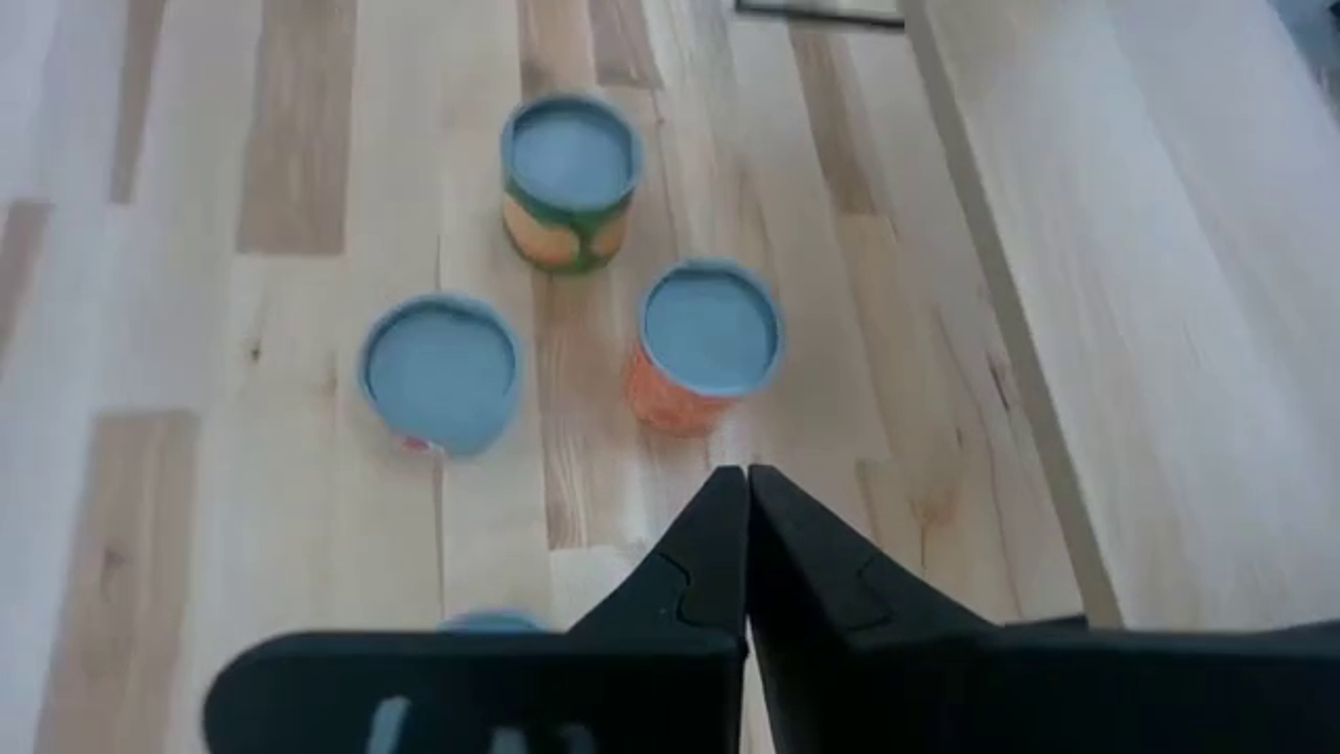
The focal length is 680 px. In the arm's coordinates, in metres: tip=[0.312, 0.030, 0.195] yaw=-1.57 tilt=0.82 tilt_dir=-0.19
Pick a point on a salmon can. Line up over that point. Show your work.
Salmon can: at (704, 359)
Where the gripper would land: (611, 629)
Gap right in the image ≈ 0.030 m
Gap up in the image ≈ 0.104 m
Image right, in the arm's axes = (cos(yaw), sin(yaw)) = (cos(-1.57), sin(-1.57)) = (0.001, -1.000)
Image up, in the arm's axes = (-sin(yaw), cos(yaw)) = (1.000, 0.001)
Move = gap right · image right + gap up · image up = 0.030 · (0.001, -1.000) + 0.104 · (1.000, 0.001) = (0.104, -0.030) m
Target = tip + move = (0.312, 0.030) + (0.104, -0.030) = (0.416, 0.000) m
Length of the move = √(0.104² + (-0.030)²) = 0.108 m
Lined up before moving (within 0.02 m)? 0.108 ≥ 0.02, so no
